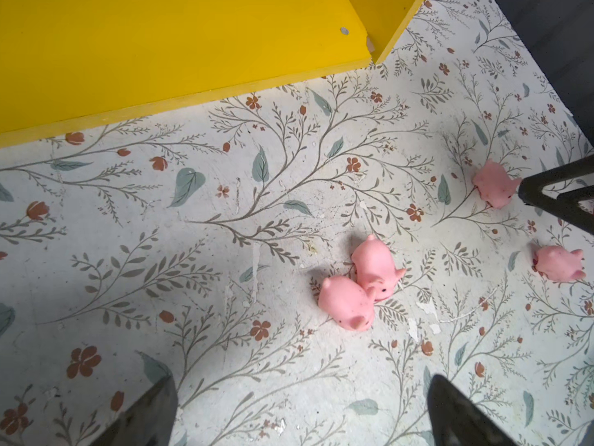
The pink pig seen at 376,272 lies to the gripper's right.
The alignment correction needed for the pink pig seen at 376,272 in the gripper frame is 2.3 inches right and 1.3 inches down.
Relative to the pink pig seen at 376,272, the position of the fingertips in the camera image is lower.
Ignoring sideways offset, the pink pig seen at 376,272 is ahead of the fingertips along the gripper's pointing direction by 4.5 inches.
